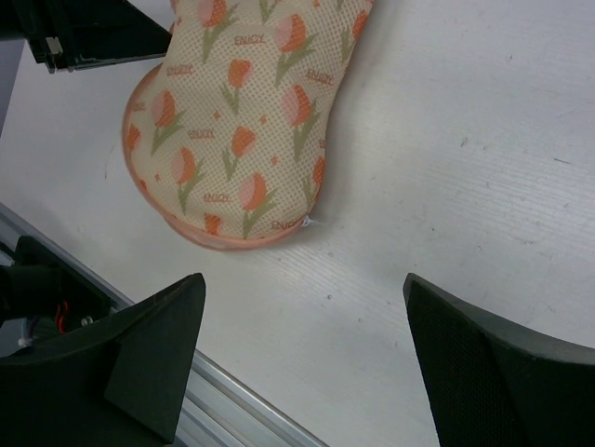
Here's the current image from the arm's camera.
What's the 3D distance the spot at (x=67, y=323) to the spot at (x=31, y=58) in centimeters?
distance from the spot at (x=67, y=323) to the spot at (x=31, y=58) is roughly 39.0 centimeters
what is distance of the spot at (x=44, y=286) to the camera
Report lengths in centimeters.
Seen from the camera, the spot at (x=44, y=286) lies at a depth of 42.8 centimeters.
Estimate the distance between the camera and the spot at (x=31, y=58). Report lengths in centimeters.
The estimated depth of the spot at (x=31, y=58) from the camera is 52.8 centimeters.
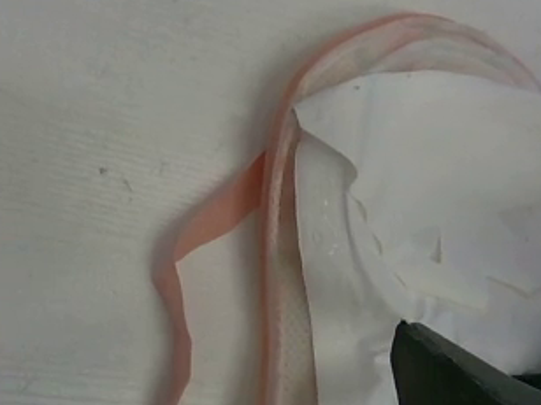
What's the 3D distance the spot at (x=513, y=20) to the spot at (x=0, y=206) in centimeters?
distance from the spot at (x=513, y=20) to the spot at (x=0, y=206) is roughly 28.2 centimeters
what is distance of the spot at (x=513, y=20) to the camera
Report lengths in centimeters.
Seen from the camera, the spot at (x=513, y=20) lies at a depth of 37.9 centimeters.
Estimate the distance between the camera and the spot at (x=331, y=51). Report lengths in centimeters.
The estimated depth of the spot at (x=331, y=51) from the camera is 31.8 centimeters.
